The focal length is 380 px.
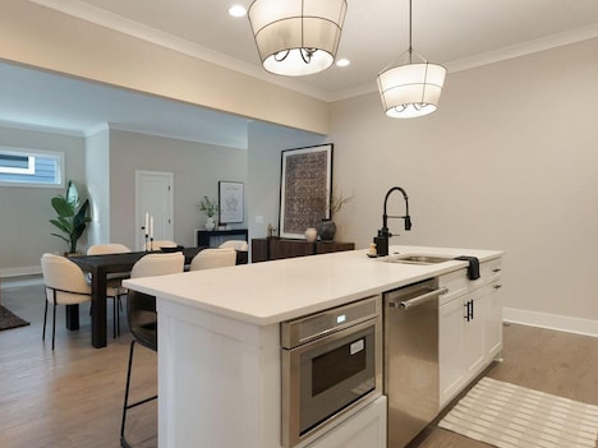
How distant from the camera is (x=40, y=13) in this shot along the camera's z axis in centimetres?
265

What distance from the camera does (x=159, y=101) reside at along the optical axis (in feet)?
17.0

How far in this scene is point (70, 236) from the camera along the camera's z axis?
6.81m

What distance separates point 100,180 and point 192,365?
6675mm

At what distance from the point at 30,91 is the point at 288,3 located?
468cm

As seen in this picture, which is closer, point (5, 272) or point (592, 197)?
point (592, 197)

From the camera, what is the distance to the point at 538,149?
4192 millimetres

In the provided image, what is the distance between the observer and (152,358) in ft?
10.2

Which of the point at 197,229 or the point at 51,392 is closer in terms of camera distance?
the point at 51,392

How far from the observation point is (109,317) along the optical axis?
170 inches

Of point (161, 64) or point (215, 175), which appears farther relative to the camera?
point (215, 175)

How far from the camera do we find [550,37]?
4.06 meters

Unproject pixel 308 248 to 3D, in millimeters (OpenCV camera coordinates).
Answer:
(106, 333, 5318)

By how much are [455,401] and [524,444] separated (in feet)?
1.53

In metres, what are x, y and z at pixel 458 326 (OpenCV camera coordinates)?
(0.96, 0.62, 2.47)

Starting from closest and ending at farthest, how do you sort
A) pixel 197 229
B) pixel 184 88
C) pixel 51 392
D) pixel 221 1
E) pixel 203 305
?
1. pixel 203 305
2. pixel 51 392
3. pixel 221 1
4. pixel 184 88
5. pixel 197 229

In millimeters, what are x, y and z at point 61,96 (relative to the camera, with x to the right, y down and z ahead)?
(-3333, -1795, 4886)

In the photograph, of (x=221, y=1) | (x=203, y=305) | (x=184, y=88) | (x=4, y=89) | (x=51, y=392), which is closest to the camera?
(x=203, y=305)

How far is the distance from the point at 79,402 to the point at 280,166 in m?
4.46

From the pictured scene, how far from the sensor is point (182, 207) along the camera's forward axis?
26.1 feet

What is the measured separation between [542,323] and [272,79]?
159 inches

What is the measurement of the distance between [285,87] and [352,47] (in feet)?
3.77

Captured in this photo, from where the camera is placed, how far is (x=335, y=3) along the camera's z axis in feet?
5.83
